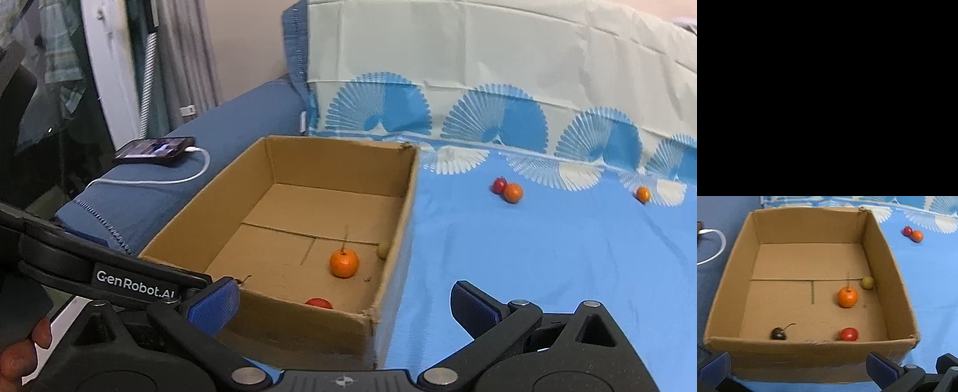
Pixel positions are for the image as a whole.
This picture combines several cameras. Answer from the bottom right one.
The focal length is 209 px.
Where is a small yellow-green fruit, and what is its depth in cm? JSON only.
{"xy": [868, 283], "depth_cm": 41.0}
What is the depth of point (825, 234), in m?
0.502
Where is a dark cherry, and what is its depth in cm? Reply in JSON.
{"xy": [778, 333], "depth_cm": 34.3}
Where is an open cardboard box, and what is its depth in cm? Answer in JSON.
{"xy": [897, 283], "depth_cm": 30.9}
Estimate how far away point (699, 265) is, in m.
0.332
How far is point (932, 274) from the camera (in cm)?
46.9
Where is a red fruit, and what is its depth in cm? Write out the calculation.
Position in the image: (848, 333)
Endpoints: (838, 334), (858, 334)
Apparent size = 858 - 838 = 20 px
Real size ≈ 3.3 cm
Distance = focal length × real size / apparent size = 209 × 3.3 / 20 = 34.5 cm
